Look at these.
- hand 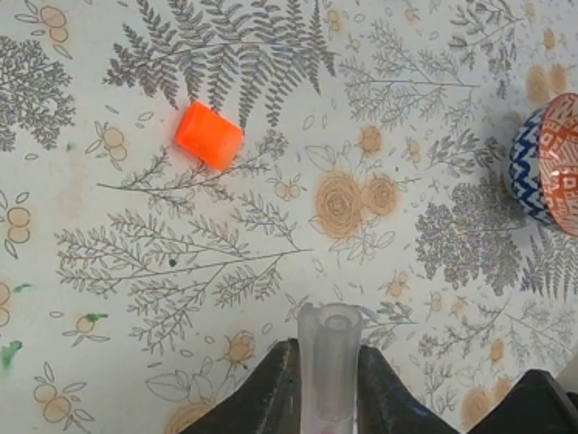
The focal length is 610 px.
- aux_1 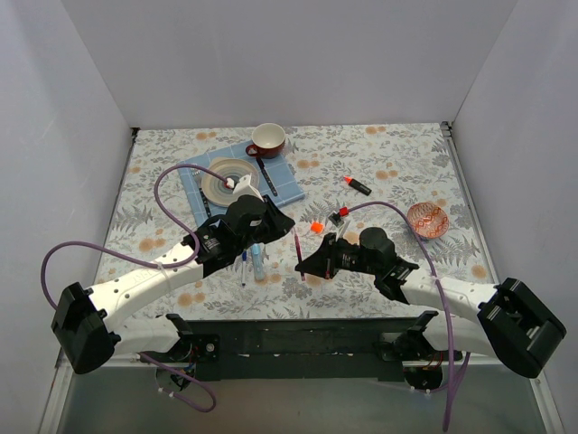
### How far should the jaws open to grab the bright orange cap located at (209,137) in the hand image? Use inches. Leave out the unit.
1.4

